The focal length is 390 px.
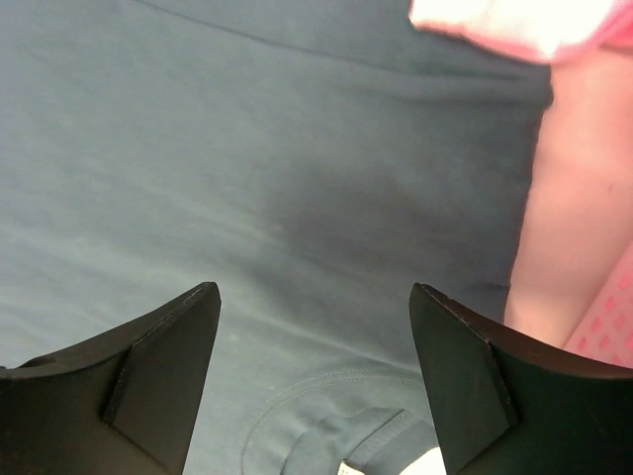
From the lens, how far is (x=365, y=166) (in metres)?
0.17

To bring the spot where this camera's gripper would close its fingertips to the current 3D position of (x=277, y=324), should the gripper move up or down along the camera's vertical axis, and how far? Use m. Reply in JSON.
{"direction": "down", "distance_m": 0.025}

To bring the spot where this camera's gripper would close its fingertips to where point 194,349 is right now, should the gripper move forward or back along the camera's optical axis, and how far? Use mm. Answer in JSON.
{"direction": "back", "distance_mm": 30}

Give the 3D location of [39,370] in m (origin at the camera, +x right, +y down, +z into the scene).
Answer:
(-0.047, 0.023, 0.066)

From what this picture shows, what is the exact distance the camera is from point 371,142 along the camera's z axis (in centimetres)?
16.2

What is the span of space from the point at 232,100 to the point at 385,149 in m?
0.07

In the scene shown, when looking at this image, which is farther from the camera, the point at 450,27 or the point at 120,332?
the point at 450,27

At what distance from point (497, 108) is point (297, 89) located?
0.260 feet

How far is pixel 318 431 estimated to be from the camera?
0.732 ft

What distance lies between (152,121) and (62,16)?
0.175 ft

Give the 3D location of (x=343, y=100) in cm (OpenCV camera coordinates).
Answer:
(1.2, -5.5, 15.8)

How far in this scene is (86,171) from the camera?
18.4cm

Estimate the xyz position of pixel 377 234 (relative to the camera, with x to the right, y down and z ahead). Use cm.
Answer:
(2.9, -0.1, 17.7)

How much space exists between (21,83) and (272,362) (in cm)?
17.9

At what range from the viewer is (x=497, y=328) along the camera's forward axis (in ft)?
0.31

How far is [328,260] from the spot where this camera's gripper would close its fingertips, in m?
0.04

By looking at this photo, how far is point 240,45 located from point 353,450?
0.22m

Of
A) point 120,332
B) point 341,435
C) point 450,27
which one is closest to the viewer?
point 120,332

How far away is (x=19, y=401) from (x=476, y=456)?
0.09 meters

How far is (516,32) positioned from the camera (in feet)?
0.46

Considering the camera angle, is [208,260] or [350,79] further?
[208,260]

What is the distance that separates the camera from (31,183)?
190 mm

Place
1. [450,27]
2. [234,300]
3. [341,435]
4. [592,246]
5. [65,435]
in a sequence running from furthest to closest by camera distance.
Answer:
[341,435] → [234,300] → [592,246] → [450,27] → [65,435]

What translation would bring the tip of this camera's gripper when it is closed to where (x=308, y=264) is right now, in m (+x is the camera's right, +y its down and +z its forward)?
(-0.002, -0.007, 0.038)

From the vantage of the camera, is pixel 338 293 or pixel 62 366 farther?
pixel 338 293

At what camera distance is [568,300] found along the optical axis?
175 millimetres

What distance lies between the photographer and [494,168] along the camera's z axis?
159 mm
